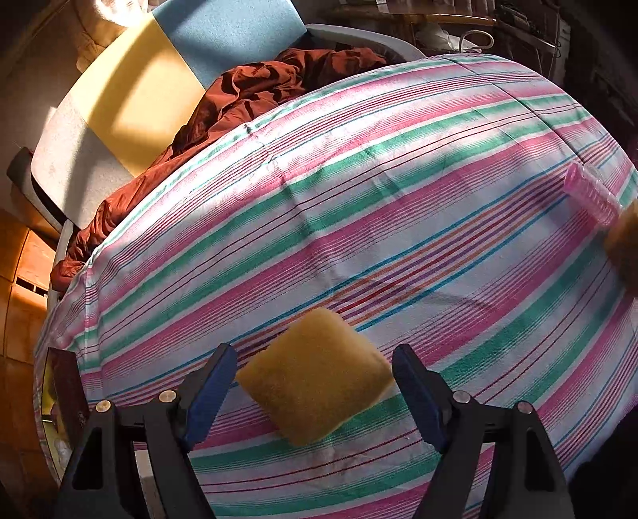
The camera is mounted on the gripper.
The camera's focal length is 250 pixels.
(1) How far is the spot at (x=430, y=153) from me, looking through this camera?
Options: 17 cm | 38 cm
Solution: 17 cm
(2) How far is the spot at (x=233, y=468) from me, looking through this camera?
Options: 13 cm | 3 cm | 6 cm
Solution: 13 cm
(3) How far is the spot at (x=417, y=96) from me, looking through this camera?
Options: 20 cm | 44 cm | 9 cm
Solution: 20 cm
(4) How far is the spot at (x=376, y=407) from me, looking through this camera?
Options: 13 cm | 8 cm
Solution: 13 cm
